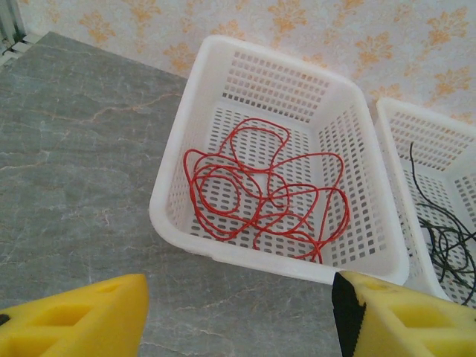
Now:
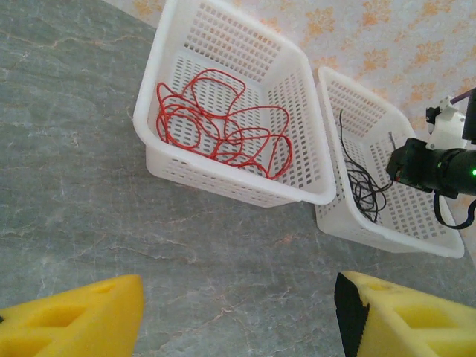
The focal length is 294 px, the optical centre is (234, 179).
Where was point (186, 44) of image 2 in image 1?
[224, 94]
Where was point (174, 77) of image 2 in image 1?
[212, 132]
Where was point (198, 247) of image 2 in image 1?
[237, 337]
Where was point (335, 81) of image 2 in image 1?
[400, 112]
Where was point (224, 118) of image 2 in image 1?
[268, 172]
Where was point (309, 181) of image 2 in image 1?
[372, 250]
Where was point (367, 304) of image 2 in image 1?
on the gripper
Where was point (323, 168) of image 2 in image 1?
[389, 234]
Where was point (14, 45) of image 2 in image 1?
[57, 125]
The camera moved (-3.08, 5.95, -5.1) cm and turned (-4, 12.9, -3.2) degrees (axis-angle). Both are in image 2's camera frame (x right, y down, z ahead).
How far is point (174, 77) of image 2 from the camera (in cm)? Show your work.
In image 1: (212, 132)
Lens distortion: small
With the camera's turn undone = (212, 132) rotated by (4, -12.9, 3.2) degrees = (146, 105)
Parallax in x = 146 - 174 = -28 px
Pixels from centre = 146 - 234 = -88 px
Depth = (focal length * move right - pixels from centre * move ahead) / parallax = (294 * (-3.08) - (-88) * (-5.1)) / (-28) = (-905.52 - 448.8) / (-28) = -1354.32 / (-28) = 48.4 cm
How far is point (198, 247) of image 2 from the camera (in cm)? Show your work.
In image 1: (237, 337)
Lens distortion: small
With the camera's turn undone = (237, 337) rotated by (4, -12.9, 3.2) degrees = (163, 313)
Parallax in y = 313 - 247 = 66 px
Pixels from centre = 313 - 179 = 134 px
Depth = (focal length * move down - pixels from centre * move ahead) / parallax = (294 * 5.95 - 134 * (-5.1)) / 66 = (1749.3 - (-683.4)) / 66 = 2432.7 / 66 = 36.9 cm
